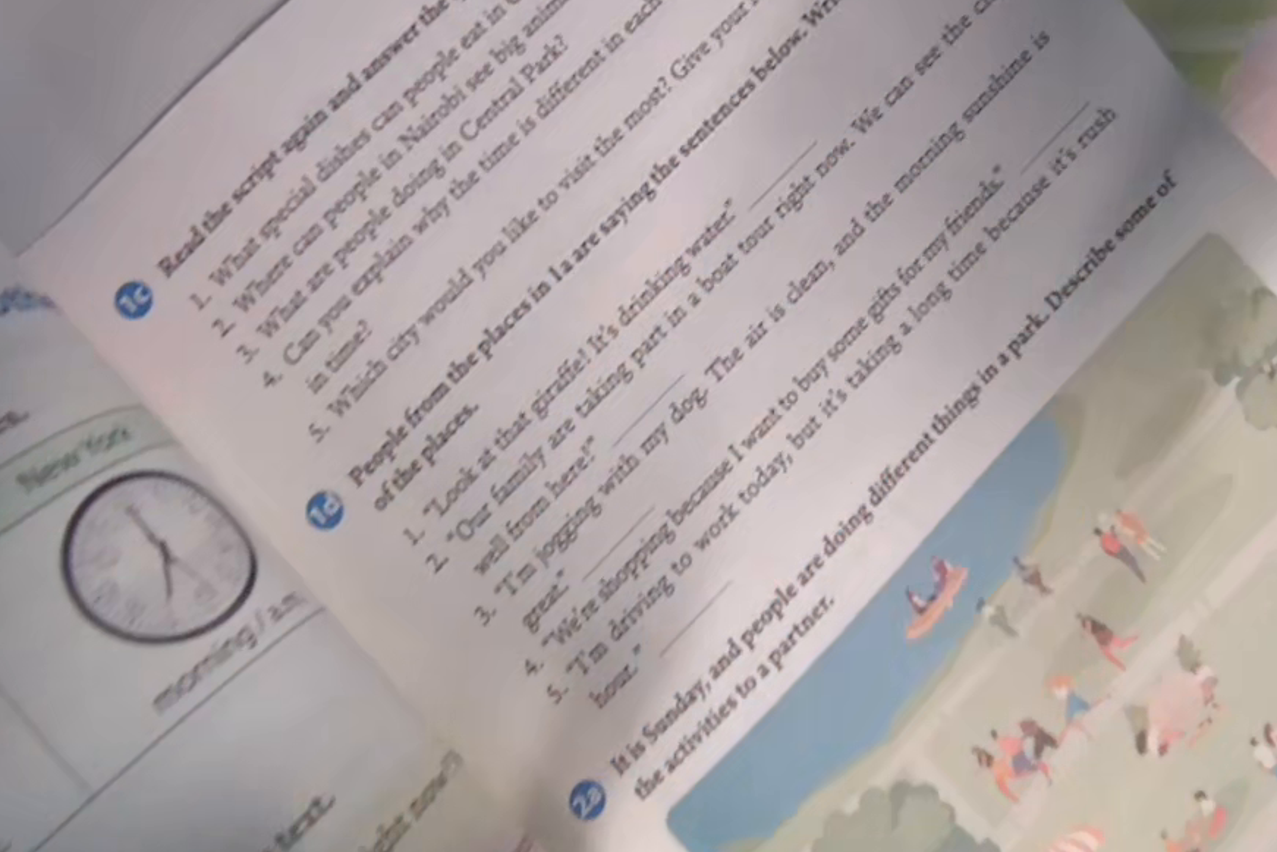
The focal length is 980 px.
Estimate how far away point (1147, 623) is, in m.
0.173
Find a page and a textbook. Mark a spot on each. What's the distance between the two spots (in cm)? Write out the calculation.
Page: pixel (707, 282), depth: about 17.1 cm
Textbook: pixel (609, 508), depth: about 16.5 cm
Offset in the image plane: about 3.9 cm
Depth offset = 17.1 - 16.5 = 0.6 cm
Distance = sqrt(offset in the image plane^2 + depth offset^2) = sqrt(3.9^2 + 0.6^2) = 3.9 cm
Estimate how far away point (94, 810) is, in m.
0.116
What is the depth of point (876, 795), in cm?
16.4
